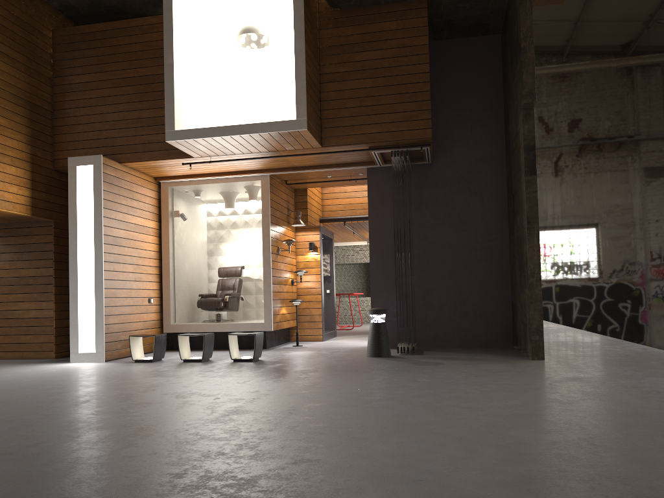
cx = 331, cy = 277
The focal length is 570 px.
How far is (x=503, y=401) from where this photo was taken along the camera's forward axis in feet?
14.8

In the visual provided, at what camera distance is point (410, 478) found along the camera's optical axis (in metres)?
2.65

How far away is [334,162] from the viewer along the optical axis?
30.7ft

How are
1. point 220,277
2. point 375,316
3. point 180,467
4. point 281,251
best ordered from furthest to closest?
1. point 220,277
2. point 281,251
3. point 375,316
4. point 180,467

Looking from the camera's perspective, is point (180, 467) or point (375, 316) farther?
point (375, 316)

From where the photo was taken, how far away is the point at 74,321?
337 inches

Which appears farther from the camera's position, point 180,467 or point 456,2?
point 456,2

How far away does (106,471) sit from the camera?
2896 mm

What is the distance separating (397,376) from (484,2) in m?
5.73

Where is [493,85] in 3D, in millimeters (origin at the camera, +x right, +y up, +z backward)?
(2634, 3122, -9350)

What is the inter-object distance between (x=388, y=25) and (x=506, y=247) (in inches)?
152

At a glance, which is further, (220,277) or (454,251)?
(220,277)

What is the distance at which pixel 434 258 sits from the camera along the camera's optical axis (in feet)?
31.0

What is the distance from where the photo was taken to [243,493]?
8.22ft

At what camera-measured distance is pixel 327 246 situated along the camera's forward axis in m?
12.7

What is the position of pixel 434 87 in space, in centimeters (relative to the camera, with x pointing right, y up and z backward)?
(170, 316, -954)

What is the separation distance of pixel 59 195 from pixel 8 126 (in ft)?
4.54

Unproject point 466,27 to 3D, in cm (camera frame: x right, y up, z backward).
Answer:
(213, 397, -910)

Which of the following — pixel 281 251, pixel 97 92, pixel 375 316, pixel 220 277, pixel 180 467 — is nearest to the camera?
pixel 180 467

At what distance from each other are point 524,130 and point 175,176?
5.87m

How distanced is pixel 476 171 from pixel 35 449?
25.4 feet

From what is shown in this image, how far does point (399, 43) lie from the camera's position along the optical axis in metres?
8.25

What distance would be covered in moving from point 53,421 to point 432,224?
673cm
